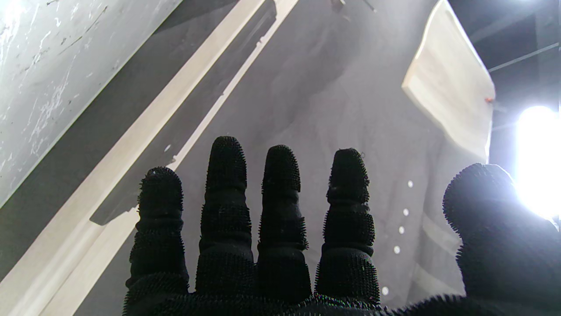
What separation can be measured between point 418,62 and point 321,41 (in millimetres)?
419

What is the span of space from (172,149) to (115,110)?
0.351 ft

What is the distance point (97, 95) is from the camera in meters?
0.376

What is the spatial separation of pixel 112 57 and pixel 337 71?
0.502 metres

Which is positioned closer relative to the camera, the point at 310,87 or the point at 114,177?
the point at 114,177

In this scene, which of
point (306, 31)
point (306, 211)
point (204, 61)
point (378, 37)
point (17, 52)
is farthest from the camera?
point (378, 37)

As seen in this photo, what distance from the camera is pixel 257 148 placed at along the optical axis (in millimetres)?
511

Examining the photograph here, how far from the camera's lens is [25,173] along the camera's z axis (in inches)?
12.53

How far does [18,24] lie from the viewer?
0.181 m

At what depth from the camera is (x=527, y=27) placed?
2.373 m

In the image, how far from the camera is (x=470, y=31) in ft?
9.143

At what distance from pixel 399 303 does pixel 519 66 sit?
306.6cm

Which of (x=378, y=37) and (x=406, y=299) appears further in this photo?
(x=378, y=37)

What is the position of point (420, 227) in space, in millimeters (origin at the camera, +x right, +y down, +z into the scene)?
(432, 200, 718)

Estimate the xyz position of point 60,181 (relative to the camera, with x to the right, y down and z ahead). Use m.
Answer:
(-0.314, 0.030, 0.344)

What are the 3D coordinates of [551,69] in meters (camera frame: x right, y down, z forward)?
(2.575, -0.862, 2.189)

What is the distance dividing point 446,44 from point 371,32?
426 millimetres

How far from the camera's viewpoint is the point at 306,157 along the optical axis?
1.852ft

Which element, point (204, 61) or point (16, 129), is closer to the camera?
point (16, 129)

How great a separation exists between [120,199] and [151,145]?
97mm

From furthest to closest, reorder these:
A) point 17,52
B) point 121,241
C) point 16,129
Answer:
point 121,241 → point 16,129 → point 17,52

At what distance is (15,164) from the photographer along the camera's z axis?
289 mm

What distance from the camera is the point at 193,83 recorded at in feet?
1.502
